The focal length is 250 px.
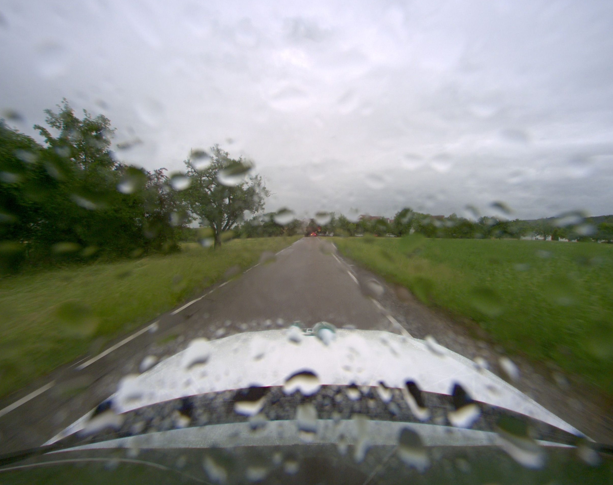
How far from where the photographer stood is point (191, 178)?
52.1ft

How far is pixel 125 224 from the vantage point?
14982 millimetres

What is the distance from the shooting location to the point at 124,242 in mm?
15815

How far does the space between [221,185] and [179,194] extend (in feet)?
10.8

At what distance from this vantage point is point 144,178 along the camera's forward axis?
1389 centimetres

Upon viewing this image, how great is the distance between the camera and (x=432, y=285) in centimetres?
570

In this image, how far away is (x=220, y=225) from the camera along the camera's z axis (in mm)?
19352

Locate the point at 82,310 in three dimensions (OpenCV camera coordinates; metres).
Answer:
(-3.79, 1.14, 4.26)

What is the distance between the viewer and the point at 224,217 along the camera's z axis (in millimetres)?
21386

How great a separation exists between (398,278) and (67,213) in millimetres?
14809

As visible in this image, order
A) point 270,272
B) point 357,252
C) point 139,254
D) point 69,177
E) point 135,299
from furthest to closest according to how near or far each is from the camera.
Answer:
point 139,254
point 357,252
point 69,177
point 270,272
point 135,299

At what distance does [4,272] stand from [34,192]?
135 inches

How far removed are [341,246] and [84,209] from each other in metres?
16.7

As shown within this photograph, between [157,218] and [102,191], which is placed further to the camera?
[157,218]

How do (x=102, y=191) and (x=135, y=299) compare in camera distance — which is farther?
(x=102, y=191)

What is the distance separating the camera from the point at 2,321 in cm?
362

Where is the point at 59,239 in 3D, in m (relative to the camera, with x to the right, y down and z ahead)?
(-12.55, -0.14, 12.69)

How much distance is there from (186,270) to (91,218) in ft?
33.8

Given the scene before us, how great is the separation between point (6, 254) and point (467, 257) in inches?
743

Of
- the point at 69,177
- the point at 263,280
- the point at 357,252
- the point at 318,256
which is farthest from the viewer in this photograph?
the point at 318,256

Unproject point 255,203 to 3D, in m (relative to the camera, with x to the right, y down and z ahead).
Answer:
(-3.99, -3.03, 19.38)

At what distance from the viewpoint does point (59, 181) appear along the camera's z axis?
33.1ft

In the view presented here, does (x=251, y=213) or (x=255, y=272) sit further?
(x=251, y=213)
